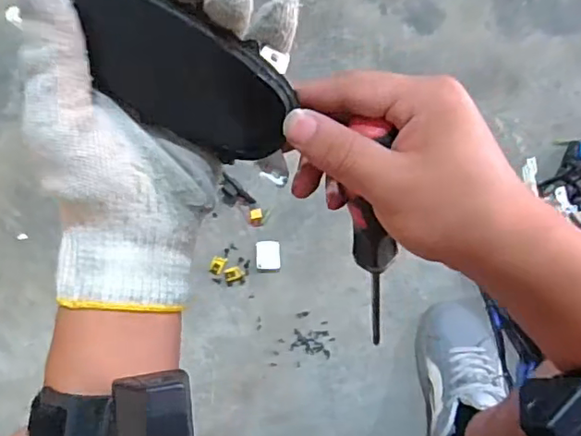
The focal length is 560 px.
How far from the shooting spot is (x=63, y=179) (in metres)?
0.249

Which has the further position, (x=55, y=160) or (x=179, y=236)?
(x=179, y=236)

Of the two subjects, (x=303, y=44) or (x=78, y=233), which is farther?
(x=303, y=44)

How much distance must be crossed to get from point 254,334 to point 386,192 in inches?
23.42

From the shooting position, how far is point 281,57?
0.288 meters

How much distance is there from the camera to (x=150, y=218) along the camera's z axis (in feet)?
0.878

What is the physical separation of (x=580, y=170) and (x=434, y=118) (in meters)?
0.727

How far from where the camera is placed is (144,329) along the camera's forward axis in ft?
0.900

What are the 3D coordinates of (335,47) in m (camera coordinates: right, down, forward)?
(0.074, -0.287, 0.958)

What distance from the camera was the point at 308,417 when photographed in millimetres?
793

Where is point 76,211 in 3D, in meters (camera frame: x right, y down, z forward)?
(-0.103, -0.003, 0.261)

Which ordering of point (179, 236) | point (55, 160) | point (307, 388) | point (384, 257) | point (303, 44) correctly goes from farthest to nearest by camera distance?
point (303, 44) > point (307, 388) > point (384, 257) > point (179, 236) > point (55, 160)

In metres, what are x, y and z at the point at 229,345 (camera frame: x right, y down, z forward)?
(-0.090, 0.187, 0.806)

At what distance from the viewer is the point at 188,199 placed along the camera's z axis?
281 millimetres

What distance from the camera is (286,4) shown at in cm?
27.8

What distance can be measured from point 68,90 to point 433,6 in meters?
0.881

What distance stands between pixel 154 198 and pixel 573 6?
3.237ft

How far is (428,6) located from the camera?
0.993 m

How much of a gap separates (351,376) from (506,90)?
0.531 m

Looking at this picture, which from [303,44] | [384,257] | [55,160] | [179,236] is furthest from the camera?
[303,44]

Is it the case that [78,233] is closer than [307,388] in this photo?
Yes

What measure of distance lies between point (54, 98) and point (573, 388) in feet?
0.877

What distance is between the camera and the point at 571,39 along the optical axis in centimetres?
97.4
